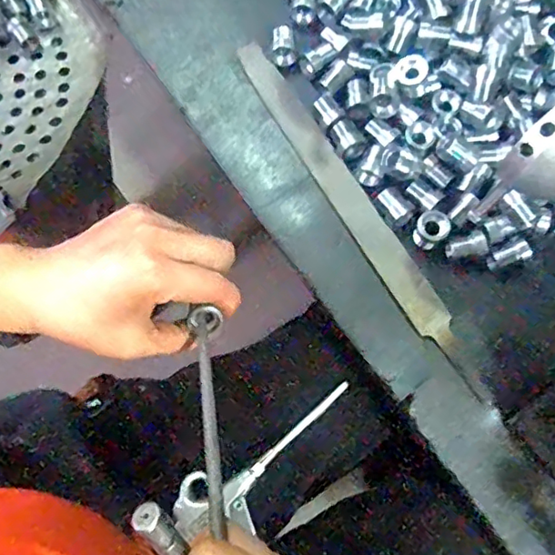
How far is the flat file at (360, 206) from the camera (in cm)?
39.0
